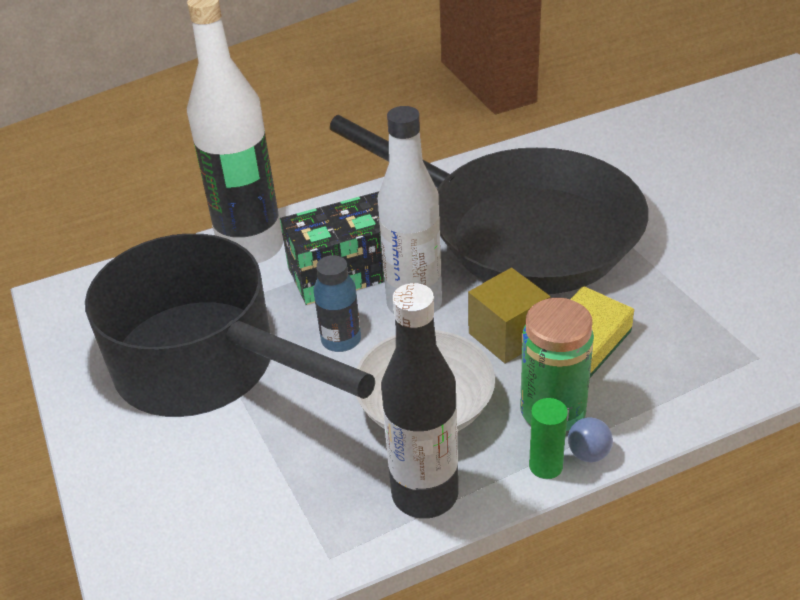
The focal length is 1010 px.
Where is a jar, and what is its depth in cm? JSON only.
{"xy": [557, 357], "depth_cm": 86.6}
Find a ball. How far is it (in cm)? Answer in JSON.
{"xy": [590, 439], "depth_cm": 88.3}
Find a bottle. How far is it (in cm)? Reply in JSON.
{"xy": [409, 211], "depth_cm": 96.9}
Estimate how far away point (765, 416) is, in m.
0.938
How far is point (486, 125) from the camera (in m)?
2.973
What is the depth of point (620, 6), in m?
3.493
